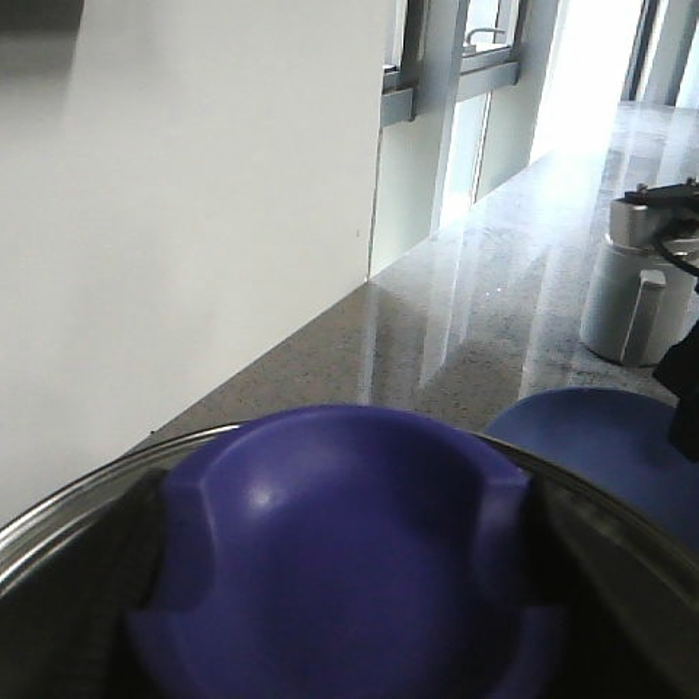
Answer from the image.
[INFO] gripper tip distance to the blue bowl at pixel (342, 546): 0.01 meters
